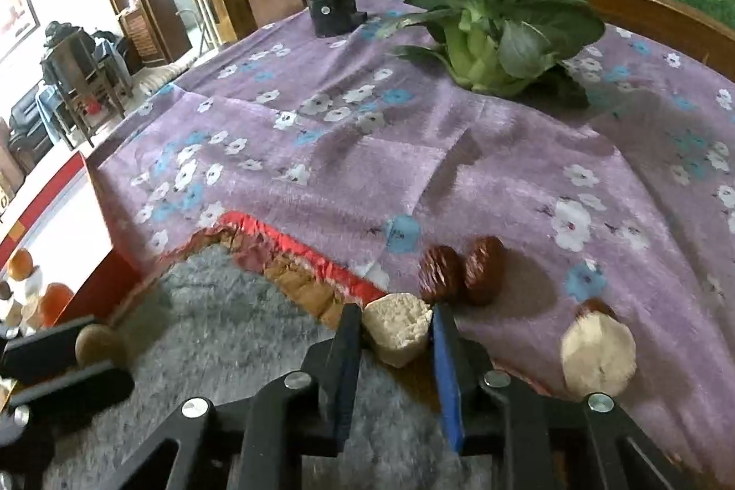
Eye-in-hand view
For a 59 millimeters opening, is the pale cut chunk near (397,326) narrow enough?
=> yep
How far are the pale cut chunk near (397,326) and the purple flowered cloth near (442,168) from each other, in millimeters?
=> Somewhere around 101 millimeters.
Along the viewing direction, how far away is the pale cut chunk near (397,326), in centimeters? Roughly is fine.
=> 11 centimeters.
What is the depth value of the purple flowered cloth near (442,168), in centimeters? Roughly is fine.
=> It's 18 centimeters away.
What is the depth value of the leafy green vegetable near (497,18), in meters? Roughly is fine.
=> 0.18 meters from the camera.
